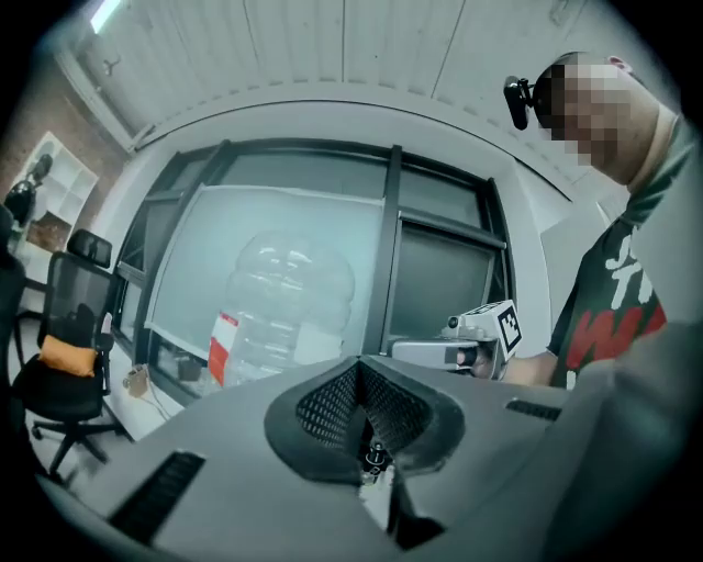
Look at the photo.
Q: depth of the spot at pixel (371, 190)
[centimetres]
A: ~118.4 cm
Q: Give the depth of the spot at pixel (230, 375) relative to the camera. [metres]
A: ~0.176 m
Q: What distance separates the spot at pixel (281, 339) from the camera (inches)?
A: ~9.1 in
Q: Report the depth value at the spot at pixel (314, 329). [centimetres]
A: ~26.4 cm
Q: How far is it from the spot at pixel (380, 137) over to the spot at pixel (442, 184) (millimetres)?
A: ~669 mm
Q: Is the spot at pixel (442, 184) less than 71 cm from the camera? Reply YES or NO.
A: NO
